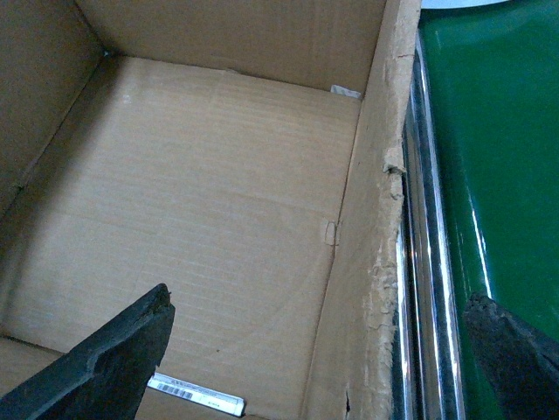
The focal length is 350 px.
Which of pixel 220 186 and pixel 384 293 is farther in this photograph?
pixel 220 186

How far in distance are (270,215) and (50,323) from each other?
0.195 metres

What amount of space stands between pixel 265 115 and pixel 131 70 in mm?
161

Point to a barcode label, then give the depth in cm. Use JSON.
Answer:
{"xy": [196, 395], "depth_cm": 25.2}

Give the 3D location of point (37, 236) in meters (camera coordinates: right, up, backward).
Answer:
(-0.216, -0.016, -0.307)

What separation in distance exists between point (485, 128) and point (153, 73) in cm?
35.0

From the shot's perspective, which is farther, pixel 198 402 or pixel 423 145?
pixel 423 145

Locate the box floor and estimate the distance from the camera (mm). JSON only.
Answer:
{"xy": [193, 201], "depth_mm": 314}

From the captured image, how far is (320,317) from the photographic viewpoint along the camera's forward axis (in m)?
0.262

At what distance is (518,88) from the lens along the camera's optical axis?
1.213 ft

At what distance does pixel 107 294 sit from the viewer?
283mm

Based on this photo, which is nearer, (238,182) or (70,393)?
(70,393)

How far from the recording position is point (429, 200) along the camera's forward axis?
32.0cm

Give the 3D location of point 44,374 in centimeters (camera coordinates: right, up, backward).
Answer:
(-4.4, -2.9, -6.5)

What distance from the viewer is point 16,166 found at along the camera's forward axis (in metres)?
0.318

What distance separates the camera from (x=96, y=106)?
1.190 ft

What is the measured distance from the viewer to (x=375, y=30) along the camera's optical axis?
0.917 feet

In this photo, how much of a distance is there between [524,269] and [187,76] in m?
0.370

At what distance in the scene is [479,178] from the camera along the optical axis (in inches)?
12.97
